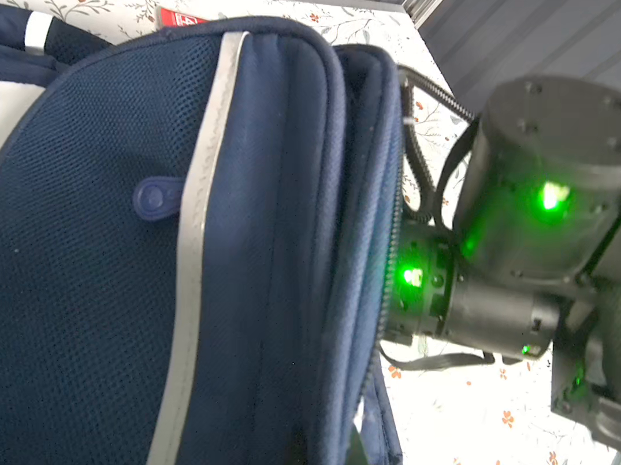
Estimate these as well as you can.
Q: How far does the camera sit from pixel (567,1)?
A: 55.1cm
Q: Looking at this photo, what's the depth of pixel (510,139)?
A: 12.7cm
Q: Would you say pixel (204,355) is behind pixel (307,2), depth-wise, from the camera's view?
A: no
